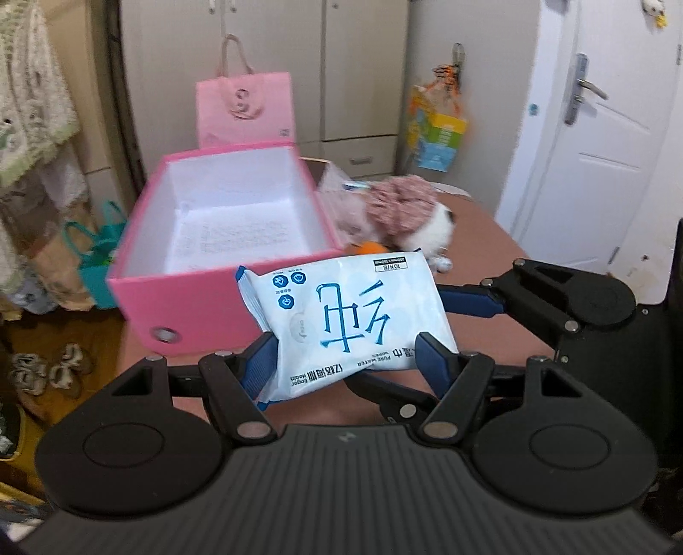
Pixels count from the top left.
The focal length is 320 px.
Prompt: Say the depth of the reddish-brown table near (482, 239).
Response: 0.492 m

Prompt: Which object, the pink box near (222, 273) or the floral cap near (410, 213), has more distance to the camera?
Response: The floral cap

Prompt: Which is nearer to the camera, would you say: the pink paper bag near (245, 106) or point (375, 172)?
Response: The pink paper bag near (245, 106)

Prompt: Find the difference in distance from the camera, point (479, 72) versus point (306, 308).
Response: 0.609 m

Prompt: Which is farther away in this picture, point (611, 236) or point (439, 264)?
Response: Point (611, 236)

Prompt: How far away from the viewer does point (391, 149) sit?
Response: 1.373 m

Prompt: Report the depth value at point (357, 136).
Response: 1.266 m

